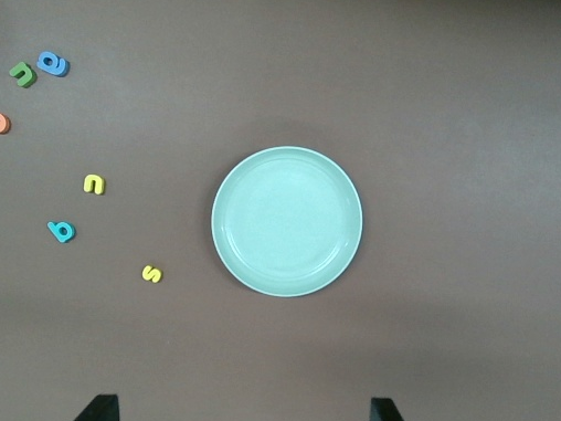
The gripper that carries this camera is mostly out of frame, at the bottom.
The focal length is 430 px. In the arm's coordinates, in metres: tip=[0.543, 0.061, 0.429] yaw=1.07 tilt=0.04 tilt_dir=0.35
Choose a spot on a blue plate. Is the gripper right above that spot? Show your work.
Blue plate: at (287, 210)
Going straight down, the gripper lands at: (257, 252)
Offset right in the image: about 0.041 m
Offset up in the image: about 0.056 m
Image right, in the arm's axes = (cos(yaw), sin(yaw)) = (cos(1.07), sin(1.07)) = (0.480, 0.877)
Image up, in the arm's axes = (-sin(yaw), cos(yaw)) = (-0.877, 0.480)
Move = offset right * image right + offset up * image up = 0.041 * (0.480, 0.877) + 0.056 * (-0.877, 0.480) = (-0.029, 0.063) m
New position = tip + move = (0.543, 0.061) + (-0.029, 0.063) = (0.514, 0.124) m
Distance to move = sqrt((-0.029)^2 + 0.063^2) = 0.069 m
Lined up (within 0.02 m)? 0.069 >= 0.02, so no
